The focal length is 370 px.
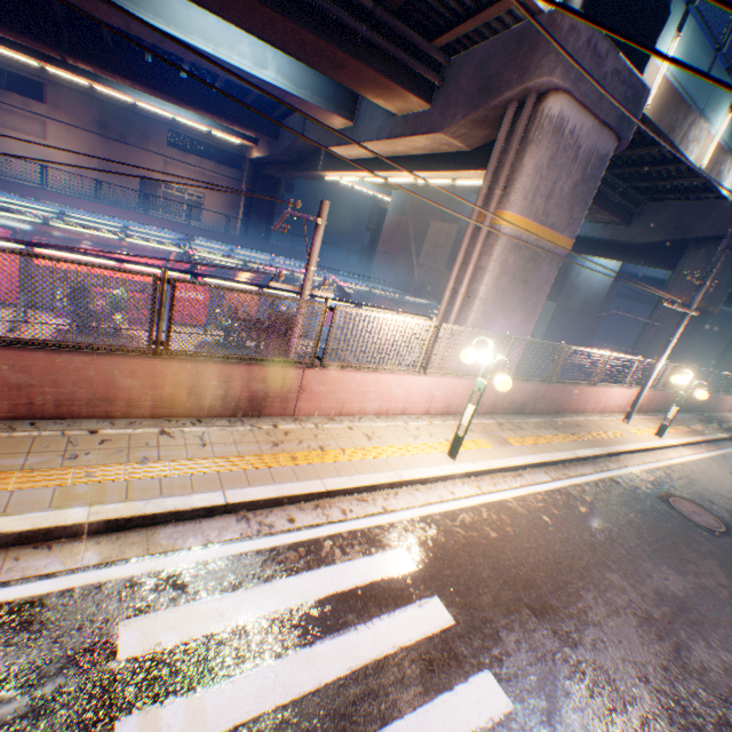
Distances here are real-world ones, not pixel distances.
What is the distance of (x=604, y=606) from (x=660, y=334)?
59.5 feet

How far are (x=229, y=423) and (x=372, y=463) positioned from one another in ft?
8.17

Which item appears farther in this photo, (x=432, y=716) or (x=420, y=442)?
(x=420, y=442)

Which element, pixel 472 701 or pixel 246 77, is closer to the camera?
pixel 472 701

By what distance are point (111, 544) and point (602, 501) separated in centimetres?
857

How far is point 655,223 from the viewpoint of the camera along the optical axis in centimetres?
1808

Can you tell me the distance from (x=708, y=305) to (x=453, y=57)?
1682 centimetres

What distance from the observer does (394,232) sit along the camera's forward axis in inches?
1195

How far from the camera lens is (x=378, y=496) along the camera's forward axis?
5.75 m

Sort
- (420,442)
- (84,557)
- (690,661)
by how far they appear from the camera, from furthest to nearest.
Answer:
(420,442)
(690,661)
(84,557)

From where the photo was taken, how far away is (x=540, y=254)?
35.2 feet

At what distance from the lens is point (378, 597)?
413cm

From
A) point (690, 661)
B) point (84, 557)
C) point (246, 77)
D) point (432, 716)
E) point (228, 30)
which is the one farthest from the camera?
point (246, 77)

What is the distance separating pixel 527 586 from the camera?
4906 millimetres

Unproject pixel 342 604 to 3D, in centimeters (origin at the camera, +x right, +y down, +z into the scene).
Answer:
(-25, 256, 394)

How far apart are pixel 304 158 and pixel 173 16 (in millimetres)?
12482

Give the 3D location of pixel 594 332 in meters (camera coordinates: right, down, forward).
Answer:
(22.66, -3.35, 36.34)

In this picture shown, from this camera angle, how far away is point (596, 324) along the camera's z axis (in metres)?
35.9

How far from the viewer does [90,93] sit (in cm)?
3431

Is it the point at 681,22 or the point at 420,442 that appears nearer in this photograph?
the point at 420,442

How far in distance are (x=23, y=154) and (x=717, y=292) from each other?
53.8 m

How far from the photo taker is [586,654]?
418cm

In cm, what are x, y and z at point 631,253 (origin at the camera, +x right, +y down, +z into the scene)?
(1464, -620, 2016)
